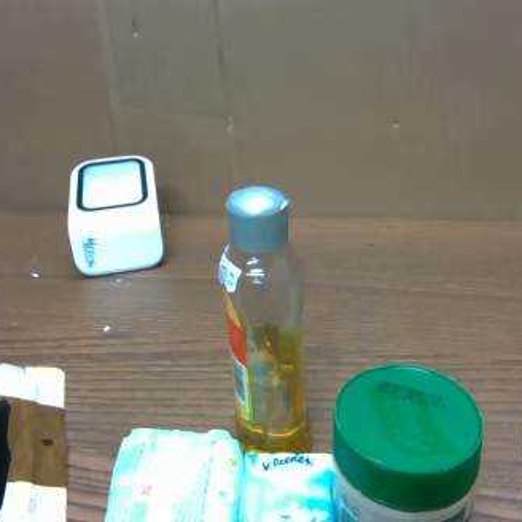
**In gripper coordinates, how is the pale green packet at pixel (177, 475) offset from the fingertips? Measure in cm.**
5.5 cm left, 15.6 cm down, 12.1 cm forward

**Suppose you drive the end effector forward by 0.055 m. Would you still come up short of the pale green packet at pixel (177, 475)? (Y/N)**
Y

